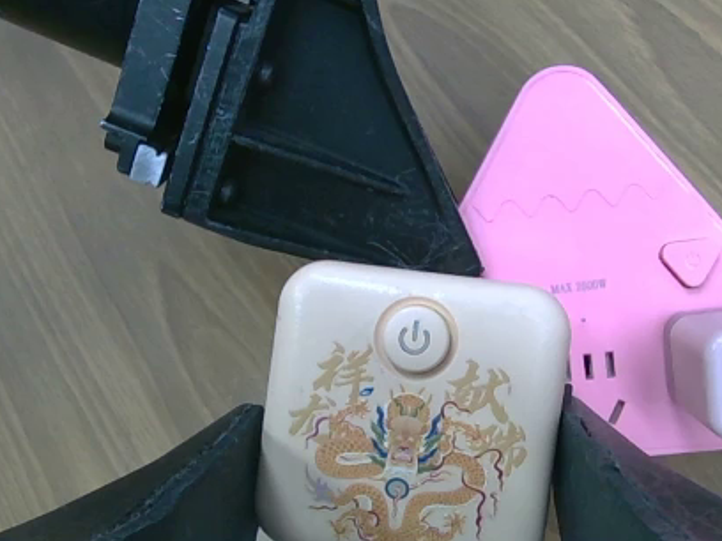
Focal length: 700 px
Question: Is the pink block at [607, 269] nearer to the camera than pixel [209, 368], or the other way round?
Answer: The pink block at [607, 269] is the nearer one.

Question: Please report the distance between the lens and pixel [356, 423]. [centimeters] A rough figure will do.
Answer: About 13 cm from the camera.

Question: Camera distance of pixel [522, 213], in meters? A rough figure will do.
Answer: Looks like 0.20 m.

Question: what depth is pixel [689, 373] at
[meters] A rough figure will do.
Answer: Estimated at 0.17 m.

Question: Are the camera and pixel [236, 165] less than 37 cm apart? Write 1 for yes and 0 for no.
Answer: 1

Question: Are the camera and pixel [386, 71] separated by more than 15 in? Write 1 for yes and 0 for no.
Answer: 0

